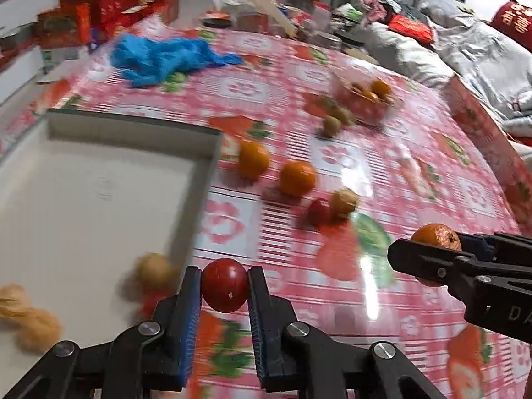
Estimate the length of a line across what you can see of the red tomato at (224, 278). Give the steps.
Real size ~ 2.3 cm
Endpoints: (224, 258), (224, 312)
Apparent size = 312 - 258 = 54 px
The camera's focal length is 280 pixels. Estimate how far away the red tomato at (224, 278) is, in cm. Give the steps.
Depth = focal length * real size / apparent size = 280 * 2.3 / 54 = 11.9 cm
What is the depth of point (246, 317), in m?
0.185
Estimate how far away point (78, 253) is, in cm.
19.7
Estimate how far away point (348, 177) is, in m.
0.290
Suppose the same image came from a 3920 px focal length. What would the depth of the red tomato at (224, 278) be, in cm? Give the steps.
Depth = focal length * real size / apparent size = 3920 * 2.3 / 54 = 167.0 cm
